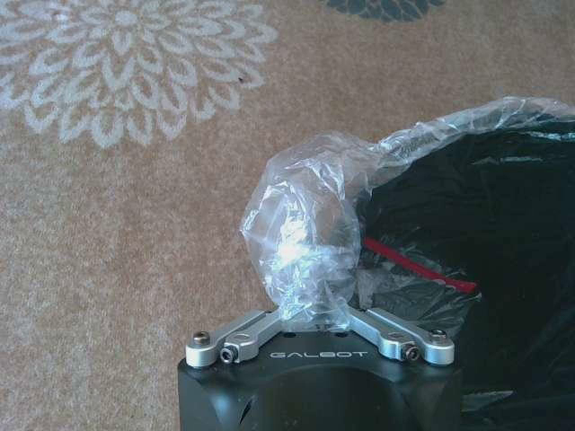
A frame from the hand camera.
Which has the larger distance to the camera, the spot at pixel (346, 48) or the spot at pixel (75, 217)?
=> The spot at pixel (346, 48).
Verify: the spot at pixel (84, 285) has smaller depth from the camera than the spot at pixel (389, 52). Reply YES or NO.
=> YES
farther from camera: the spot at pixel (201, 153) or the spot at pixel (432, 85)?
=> The spot at pixel (432, 85) is further away.
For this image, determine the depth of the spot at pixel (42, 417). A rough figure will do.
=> The spot at pixel (42, 417) sits about 36 centimetres away.
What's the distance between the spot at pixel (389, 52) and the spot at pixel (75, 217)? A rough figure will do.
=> Somewhere around 55 centimetres.
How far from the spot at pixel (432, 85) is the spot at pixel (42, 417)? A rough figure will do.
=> It's about 70 centimetres.
